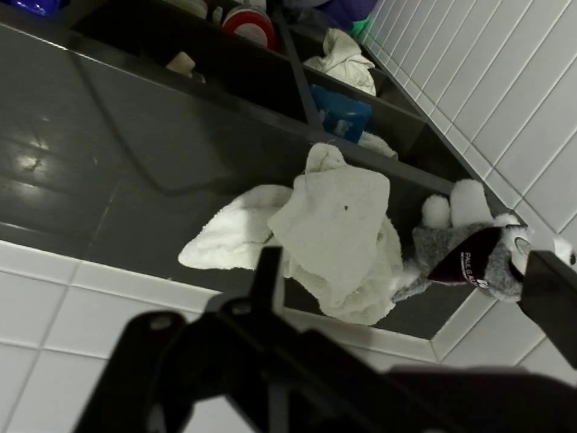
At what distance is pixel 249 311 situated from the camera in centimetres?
11.3

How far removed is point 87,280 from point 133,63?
212 millimetres

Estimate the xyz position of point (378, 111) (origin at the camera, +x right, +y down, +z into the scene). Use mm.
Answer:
(150, -174, 719)

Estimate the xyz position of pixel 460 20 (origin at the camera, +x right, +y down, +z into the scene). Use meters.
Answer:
(0.297, -0.340, 0.741)

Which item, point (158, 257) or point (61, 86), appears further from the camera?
point (158, 257)

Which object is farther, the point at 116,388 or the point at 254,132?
the point at 254,132

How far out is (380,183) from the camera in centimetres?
40.2

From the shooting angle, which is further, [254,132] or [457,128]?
[457,128]

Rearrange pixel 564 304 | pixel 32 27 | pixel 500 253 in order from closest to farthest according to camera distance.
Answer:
pixel 564 304 → pixel 32 27 → pixel 500 253

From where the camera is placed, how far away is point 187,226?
1.473 ft

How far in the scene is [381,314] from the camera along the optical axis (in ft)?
1.644

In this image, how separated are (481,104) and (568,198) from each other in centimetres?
23.3

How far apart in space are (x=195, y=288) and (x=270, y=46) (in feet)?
1.647

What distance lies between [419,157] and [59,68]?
53.7 cm

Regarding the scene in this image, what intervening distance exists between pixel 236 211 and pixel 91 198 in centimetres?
13.3

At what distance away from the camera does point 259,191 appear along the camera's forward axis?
42.6cm

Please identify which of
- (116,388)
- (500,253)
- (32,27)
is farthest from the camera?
(500,253)

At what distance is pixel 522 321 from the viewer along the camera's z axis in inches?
18.91

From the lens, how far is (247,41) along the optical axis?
66.6 centimetres

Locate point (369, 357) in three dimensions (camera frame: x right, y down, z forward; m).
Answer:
(0.098, 0.169, 0.522)

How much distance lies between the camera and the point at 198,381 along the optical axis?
113mm

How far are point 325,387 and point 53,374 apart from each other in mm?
354

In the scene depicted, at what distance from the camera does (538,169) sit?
0.504 m
